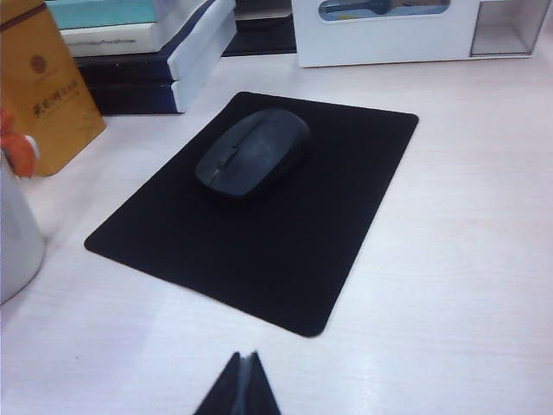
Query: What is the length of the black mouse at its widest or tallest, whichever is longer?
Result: 9.0 cm.
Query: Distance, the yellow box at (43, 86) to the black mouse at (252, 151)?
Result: 18.5 cm.
